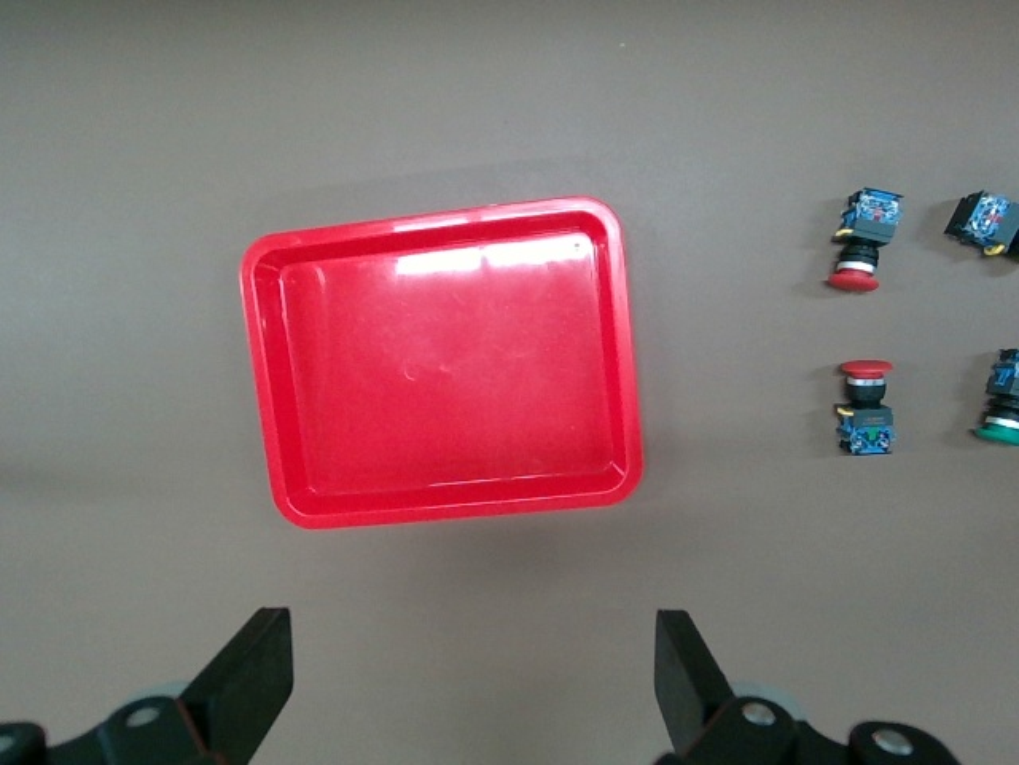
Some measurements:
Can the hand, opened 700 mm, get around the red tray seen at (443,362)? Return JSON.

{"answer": true}

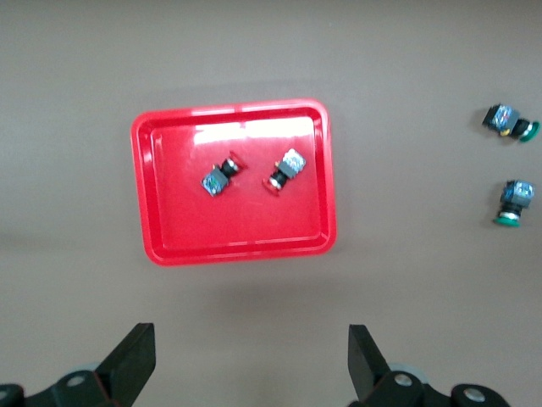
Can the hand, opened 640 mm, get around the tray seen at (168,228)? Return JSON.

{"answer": true}

